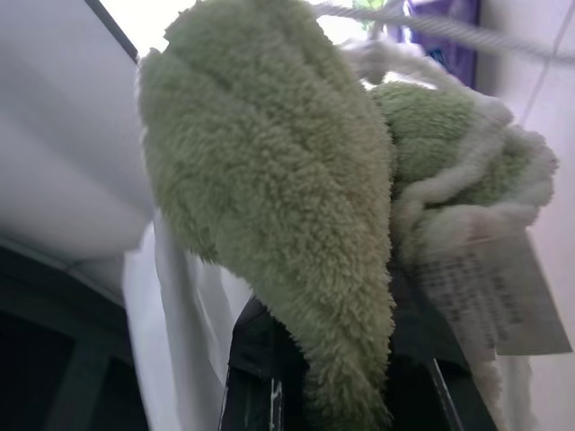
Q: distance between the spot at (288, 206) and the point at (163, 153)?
about 2.3 cm
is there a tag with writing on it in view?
yes, there's a white tag with blurry print on the right.
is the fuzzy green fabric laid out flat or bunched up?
bunched up and hanging
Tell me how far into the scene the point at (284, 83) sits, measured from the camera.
about 5.9 cm
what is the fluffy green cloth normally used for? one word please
drying
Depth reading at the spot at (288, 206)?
about 5.6 cm
